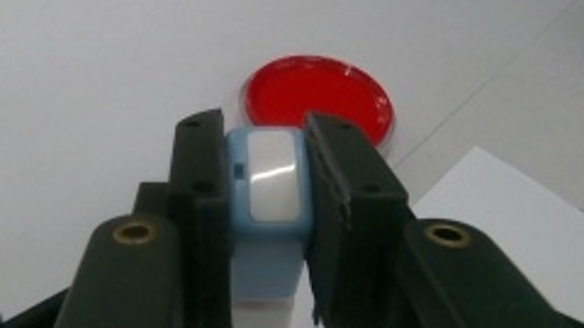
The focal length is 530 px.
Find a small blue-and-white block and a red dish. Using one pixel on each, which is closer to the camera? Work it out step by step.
Small blue-and-white block: at (268, 227), depth: about 10.0 cm
Red dish: at (319, 98), depth: about 27.4 cm
Comparison: 10.0 < 27.4
Closer to the camera: small blue-and-white block
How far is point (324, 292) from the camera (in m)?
0.10
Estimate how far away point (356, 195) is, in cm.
8.3
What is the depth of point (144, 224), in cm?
8.2
